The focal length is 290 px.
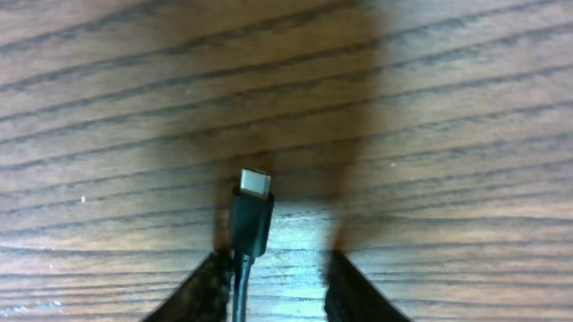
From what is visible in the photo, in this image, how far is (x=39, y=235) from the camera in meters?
0.095

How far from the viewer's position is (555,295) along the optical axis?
0.097m

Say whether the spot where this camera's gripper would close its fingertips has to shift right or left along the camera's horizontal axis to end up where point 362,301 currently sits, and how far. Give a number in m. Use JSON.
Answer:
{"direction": "right", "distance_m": 0.017}

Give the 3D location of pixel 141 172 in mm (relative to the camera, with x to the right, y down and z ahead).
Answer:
(-42, 4, 84)

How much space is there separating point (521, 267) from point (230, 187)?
0.097m

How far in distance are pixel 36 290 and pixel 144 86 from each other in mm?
93

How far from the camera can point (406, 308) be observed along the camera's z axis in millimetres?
103

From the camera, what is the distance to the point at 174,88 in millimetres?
74

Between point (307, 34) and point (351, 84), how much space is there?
0.016m

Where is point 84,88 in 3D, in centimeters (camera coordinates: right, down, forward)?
(-5.2, -1.8, 7.5)

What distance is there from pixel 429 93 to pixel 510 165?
3.2 cm

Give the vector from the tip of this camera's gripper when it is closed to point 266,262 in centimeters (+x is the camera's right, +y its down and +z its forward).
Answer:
(-0.6, -0.1, 0.2)

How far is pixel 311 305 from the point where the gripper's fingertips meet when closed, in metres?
0.022

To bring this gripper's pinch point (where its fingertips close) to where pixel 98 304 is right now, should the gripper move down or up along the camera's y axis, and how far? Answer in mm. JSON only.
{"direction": "down", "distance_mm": 20}

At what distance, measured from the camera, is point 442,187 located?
0.082 metres

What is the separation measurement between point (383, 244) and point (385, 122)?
40 mm

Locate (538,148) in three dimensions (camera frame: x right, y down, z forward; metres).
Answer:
(0.067, -0.003, 0.076)

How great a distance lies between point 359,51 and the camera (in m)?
0.068

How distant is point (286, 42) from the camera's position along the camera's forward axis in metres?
0.068

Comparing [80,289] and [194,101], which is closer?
[194,101]

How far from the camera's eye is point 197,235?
0.305 feet

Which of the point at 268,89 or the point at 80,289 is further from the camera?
the point at 80,289

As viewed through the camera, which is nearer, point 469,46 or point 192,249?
point 469,46

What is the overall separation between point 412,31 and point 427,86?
1.4 centimetres

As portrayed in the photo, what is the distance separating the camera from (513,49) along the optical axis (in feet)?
0.218
